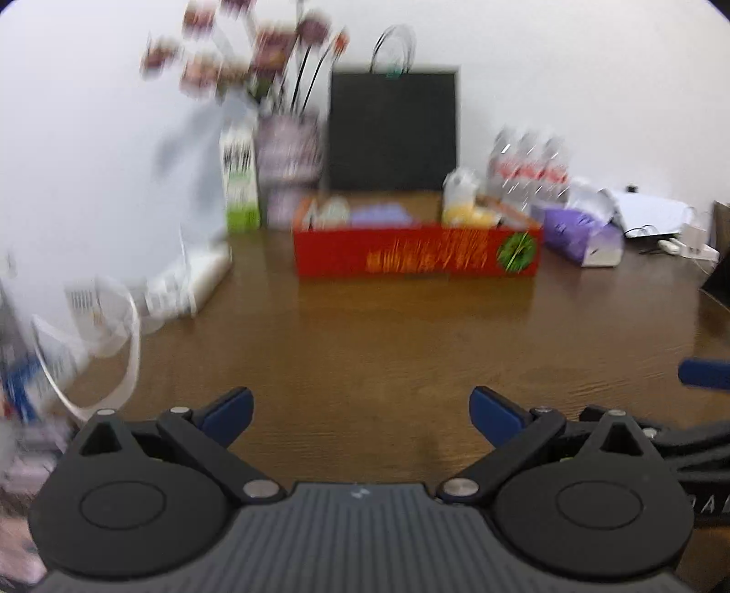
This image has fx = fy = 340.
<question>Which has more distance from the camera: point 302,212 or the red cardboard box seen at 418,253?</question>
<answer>point 302,212</answer>
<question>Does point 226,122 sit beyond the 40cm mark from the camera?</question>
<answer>yes</answer>
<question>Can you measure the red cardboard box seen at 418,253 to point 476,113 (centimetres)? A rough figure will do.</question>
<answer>approximately 47cm</answer>
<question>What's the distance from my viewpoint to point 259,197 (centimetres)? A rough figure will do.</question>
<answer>approximately 67cm</answer>
